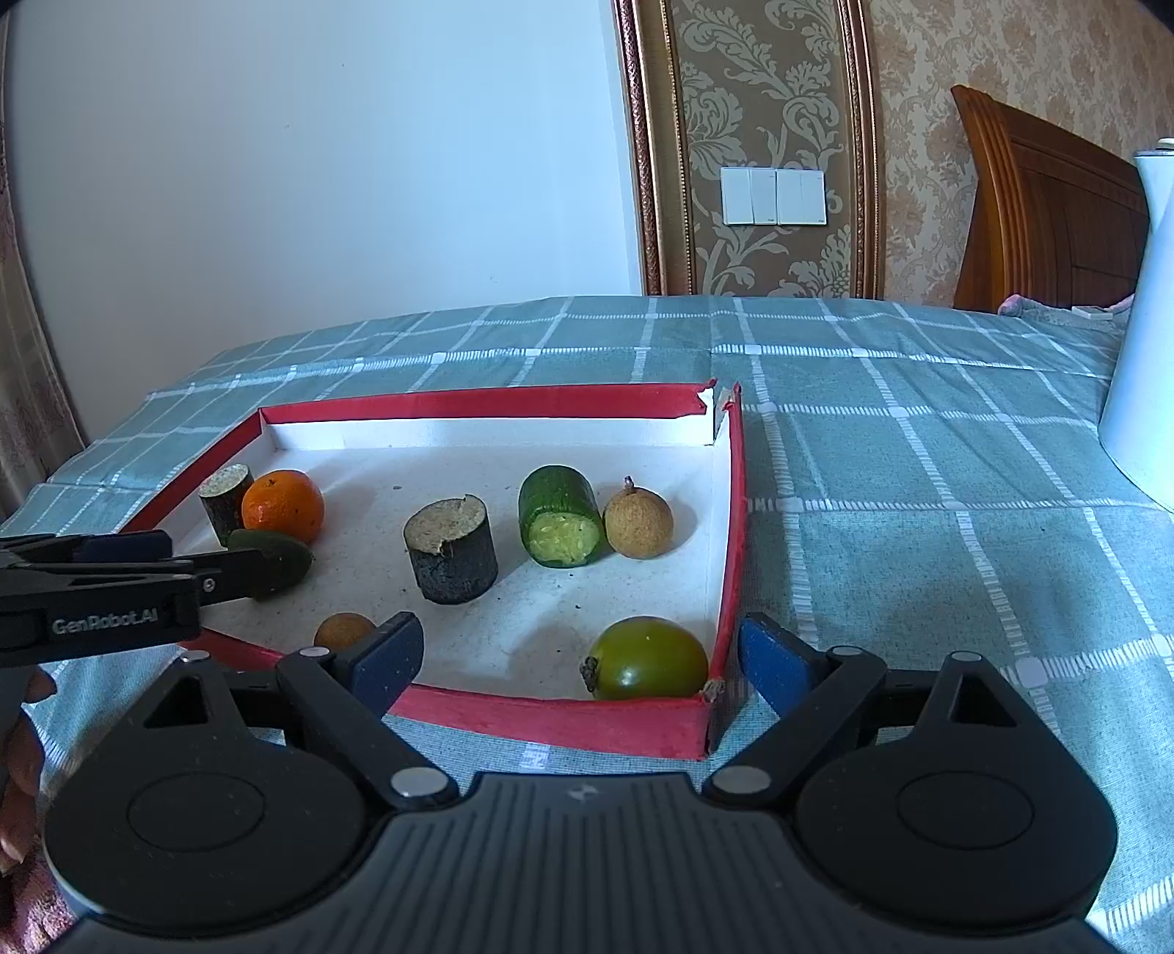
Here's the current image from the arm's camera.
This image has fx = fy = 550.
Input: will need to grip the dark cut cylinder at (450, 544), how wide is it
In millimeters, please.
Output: 33mm
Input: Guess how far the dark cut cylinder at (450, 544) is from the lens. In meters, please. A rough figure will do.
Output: 0.20m
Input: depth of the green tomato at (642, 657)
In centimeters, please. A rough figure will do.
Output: 15cm
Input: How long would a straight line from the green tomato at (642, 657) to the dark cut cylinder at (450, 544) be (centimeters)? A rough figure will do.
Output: 9cm
